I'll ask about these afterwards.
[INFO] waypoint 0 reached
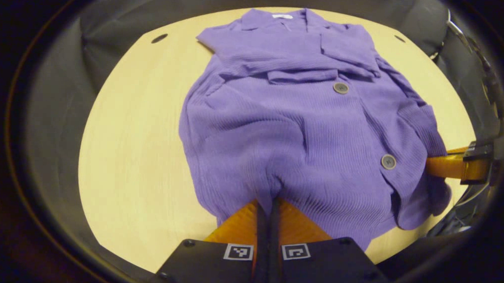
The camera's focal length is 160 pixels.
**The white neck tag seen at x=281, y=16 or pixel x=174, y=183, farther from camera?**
the white neck tag seen at x=281, y=16

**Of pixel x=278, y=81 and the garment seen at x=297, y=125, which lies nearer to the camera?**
the garment seen at x=297, y=125

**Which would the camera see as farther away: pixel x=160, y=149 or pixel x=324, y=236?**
pixel x=160, y=149

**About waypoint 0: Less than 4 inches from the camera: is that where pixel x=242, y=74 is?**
no

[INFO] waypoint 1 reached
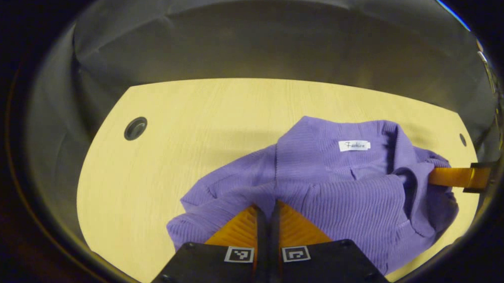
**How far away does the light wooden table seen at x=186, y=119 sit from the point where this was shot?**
approximately 10.2 inches

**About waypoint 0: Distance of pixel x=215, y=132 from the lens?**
approximately 6.9 inches

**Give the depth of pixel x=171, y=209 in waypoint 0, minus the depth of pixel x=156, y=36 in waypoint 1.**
-2.0 inches

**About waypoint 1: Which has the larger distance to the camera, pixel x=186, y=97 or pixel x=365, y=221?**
pixel x=186, y=97

